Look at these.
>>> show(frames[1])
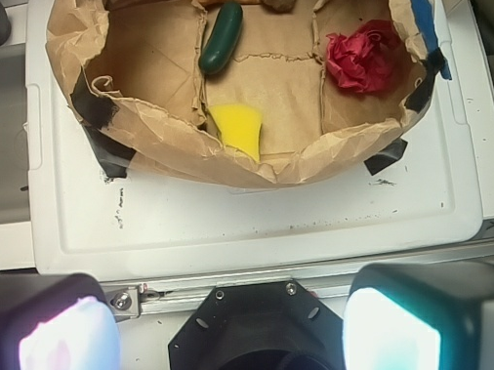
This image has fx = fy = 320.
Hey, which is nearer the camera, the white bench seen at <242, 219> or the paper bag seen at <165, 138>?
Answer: paper bag
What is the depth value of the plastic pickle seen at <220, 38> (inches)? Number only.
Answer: 10.6
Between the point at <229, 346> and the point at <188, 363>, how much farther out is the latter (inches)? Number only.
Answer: 1.3
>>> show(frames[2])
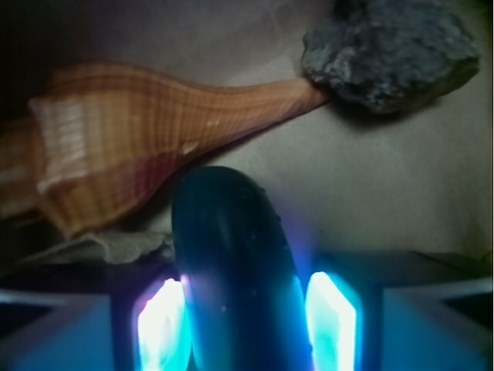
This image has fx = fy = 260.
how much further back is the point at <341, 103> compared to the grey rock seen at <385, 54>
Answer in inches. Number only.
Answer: 0.9
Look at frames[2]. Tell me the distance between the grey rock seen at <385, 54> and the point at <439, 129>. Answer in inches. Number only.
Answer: 1.4
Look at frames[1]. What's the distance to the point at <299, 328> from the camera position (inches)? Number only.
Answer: 9.6
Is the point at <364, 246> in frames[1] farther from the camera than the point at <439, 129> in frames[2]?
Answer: Yep
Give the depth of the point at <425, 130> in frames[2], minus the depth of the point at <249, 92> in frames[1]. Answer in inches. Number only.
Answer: -8.8
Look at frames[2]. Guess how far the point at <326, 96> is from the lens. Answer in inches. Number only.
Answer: 2.5
